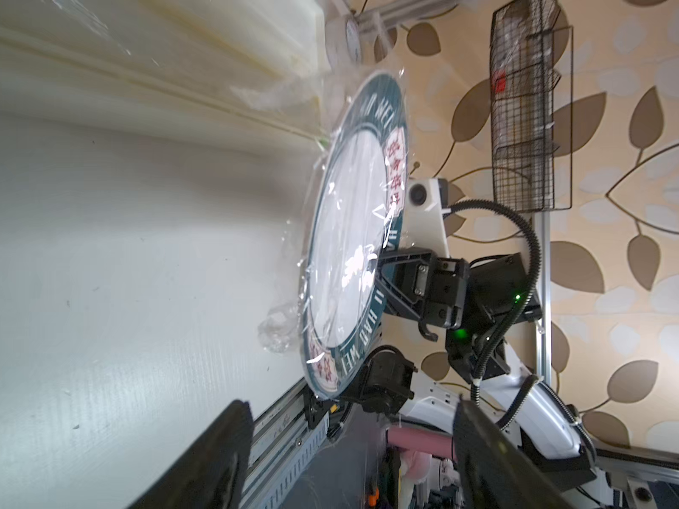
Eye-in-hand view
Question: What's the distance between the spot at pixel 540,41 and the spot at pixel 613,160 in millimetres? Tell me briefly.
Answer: The distance is about 275 mm.

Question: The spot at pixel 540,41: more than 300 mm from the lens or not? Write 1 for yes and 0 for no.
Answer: 1

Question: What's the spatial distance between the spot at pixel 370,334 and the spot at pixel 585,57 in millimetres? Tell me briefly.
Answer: 740 mm

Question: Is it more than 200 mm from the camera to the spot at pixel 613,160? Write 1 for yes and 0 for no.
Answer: 1

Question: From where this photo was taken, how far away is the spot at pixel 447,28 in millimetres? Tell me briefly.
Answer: About 675 mm.

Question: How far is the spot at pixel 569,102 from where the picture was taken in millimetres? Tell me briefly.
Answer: Looks like 584 mm.

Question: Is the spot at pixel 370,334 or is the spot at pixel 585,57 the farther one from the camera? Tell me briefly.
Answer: The spot at pixel 585,57, by depth.

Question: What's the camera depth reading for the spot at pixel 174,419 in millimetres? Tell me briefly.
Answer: About 273 mm.

